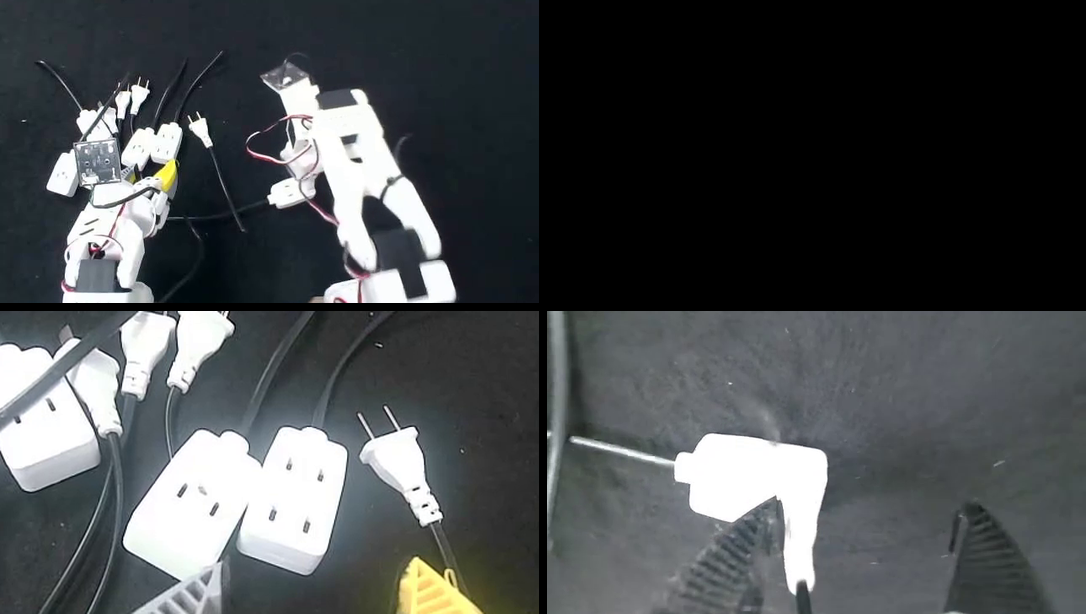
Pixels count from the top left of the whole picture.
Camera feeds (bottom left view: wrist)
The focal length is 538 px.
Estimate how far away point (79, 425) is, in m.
0.192
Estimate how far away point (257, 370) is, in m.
0.241
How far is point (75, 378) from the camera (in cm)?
20.3
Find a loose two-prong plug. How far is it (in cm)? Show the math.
Position in the image: (397, 464)
Opposite edges: (377, 475), (424, 460)
Size in the image = sqrt((424 - 377)^2 + (475 - 460)^2) = 49 px
True size: about 1.9 cm
Depth = focal length * true size / size in the image = 538 * 1.9 / 49 = 20.9 cm
